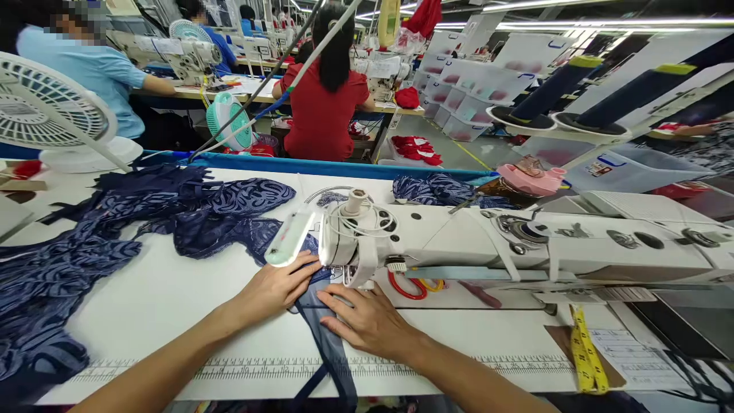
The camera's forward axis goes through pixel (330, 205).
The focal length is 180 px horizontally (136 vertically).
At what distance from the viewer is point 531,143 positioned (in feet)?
6.396

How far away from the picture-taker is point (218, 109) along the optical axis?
79.2 cm

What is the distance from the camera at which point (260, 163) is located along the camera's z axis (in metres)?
0.618

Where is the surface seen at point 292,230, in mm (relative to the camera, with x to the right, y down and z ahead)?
(-37, 32, 176)

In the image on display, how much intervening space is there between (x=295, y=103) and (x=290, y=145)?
0.243 metres

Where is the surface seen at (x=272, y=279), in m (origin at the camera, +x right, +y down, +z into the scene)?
(-0.089, 0.151, 0.280)

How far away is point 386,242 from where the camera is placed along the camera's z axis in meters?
0.166

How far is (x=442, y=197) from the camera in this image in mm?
364

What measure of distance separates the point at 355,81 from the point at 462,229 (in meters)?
0.952

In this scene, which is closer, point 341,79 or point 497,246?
point 497,246

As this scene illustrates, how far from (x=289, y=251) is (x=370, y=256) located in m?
0.072

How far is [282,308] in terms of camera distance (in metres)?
0.271

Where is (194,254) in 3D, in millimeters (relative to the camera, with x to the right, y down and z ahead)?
(-235, 113, 313)

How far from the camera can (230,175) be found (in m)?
0.501

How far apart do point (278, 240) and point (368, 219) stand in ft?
0.292

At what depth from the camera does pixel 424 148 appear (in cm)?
148.9

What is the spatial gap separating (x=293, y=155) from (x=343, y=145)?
0.278m

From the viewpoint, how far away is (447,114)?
280.2 centimetres

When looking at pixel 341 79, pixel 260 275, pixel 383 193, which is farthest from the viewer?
pixel 341 79

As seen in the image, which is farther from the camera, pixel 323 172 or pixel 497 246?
pixel 323 172

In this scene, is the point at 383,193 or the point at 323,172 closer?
the point at 383,193

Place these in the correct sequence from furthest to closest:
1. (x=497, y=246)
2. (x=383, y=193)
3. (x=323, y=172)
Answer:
(x=323, y=172), (x=383, y=193), (x=497, y=246)

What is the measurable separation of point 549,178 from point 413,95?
1.036 meters
